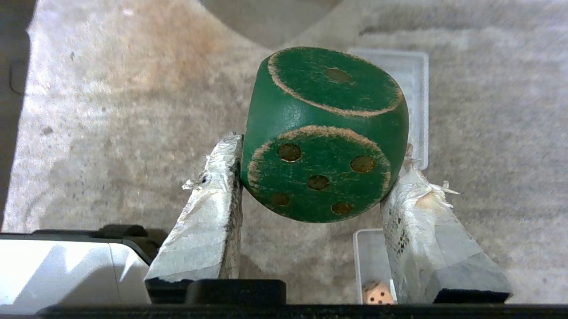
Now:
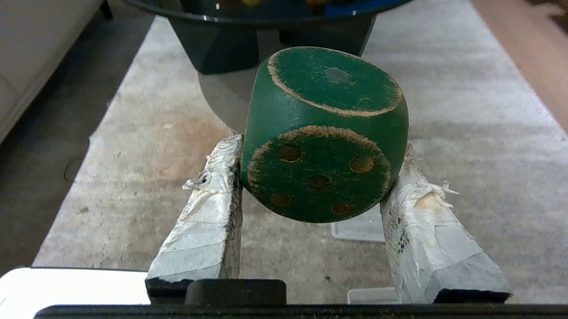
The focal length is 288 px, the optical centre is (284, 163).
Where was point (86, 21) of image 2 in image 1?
out of view
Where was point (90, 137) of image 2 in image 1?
[28, 30]
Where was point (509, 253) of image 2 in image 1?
[546, 180]
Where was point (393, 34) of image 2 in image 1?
out of view
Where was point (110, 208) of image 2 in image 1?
[77, 127]
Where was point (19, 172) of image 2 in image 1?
out of view
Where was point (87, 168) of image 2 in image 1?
[36, 75]
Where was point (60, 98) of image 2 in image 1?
out of view
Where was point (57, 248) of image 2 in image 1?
[30, 175]
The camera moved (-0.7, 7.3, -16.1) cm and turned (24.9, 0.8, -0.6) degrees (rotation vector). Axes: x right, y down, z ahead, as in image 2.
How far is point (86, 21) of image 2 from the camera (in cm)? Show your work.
Same point in image 1: out of view, so can't triangulate
Depth by eye ~ 104.4 cm
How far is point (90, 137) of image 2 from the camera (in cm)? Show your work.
Same point in image 1: (28, 30)
Lens distortion: small
With the camera's turn undone = (28, 30) rotated by (-24.9, -0.8, 0.6) degrees = (46, 160)
Disparity in x = 46 - 90 = -44 px
Pixels from centre = 46 - 284 = -238 px
Depth = (focal length * move right - pixels from centre * move ahead) / disparity = (288 * (-0.7) - (-238) * (-16.1)) / (-44) = (-201.6 - 3831.8) / (-44) = -4033.4 / (-44) = 91.7 cm
